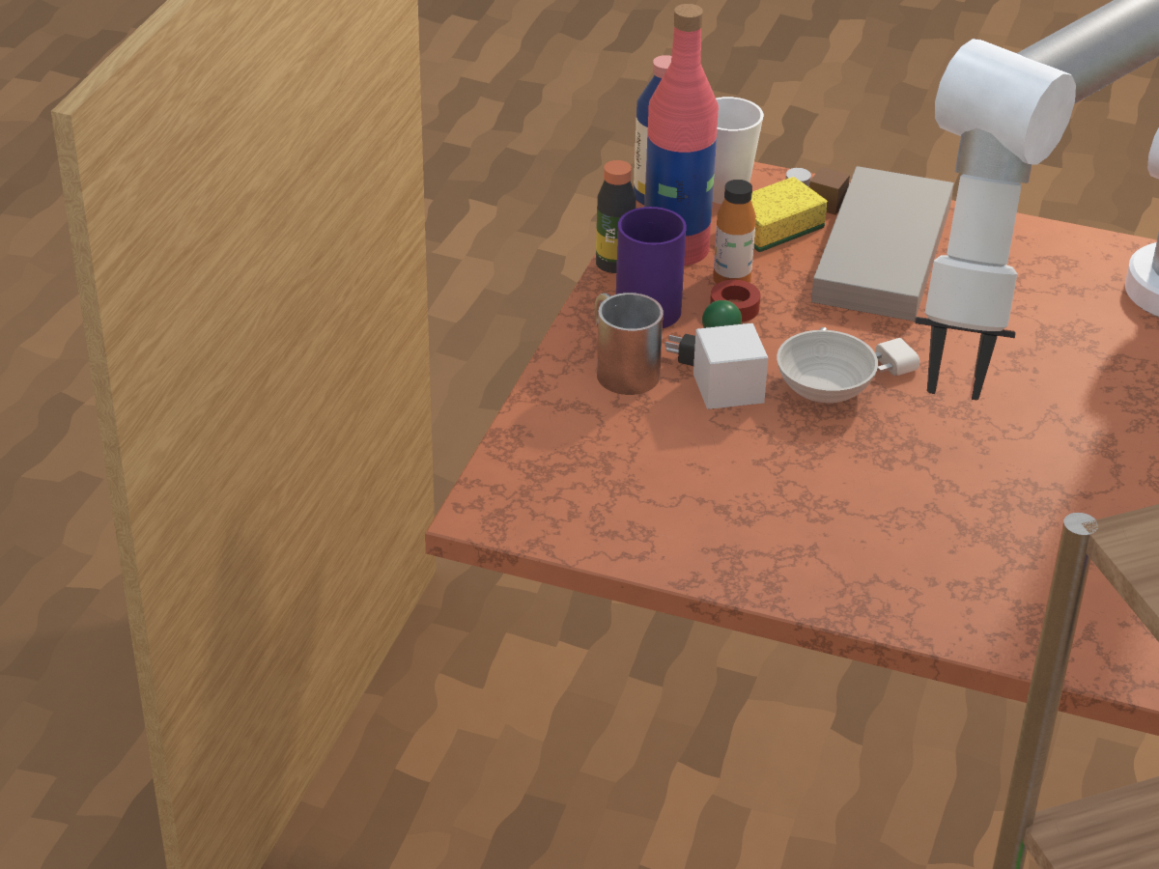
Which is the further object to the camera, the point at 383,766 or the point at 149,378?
the point at 383,766

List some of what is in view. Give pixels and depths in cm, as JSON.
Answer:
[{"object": "cube", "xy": [730, 366], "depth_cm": 225.7}, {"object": "mug", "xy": [628, 342], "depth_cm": 226.3}]

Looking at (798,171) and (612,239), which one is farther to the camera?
(798,171)

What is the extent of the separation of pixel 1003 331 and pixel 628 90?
2.441 metres

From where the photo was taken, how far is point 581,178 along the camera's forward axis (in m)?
4.154

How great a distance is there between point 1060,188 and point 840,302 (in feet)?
6.102

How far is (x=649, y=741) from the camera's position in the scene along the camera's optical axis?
3.036m

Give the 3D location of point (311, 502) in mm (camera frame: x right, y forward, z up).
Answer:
(-332, 2734, -84)

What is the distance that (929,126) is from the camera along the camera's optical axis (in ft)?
14.175

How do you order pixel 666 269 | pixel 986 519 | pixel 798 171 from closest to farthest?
pixel 986 519, pixel 666 269, pixel 798 171

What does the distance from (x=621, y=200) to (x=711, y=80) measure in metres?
2.088

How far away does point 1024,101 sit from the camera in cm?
197.4

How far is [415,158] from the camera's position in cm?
282.0

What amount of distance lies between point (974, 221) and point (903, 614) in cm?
36.9

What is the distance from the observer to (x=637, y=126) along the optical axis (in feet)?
8.324

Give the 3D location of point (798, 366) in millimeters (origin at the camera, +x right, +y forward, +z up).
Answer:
(231, 2332, 72)

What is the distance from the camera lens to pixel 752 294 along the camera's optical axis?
2417mm

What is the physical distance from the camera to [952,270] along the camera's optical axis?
2.028 meters
